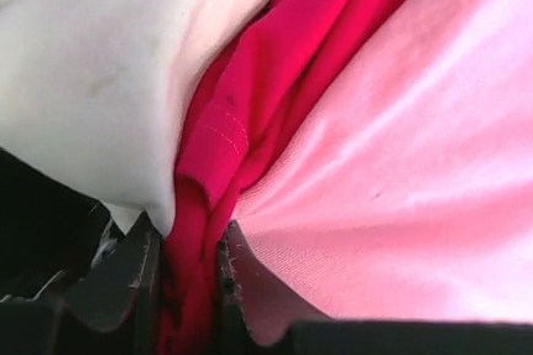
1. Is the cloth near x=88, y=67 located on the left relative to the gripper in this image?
yes
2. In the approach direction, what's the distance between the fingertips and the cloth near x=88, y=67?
approx. 0.019 meters
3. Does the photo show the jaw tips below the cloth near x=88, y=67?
yes
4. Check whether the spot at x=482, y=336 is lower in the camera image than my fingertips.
yes
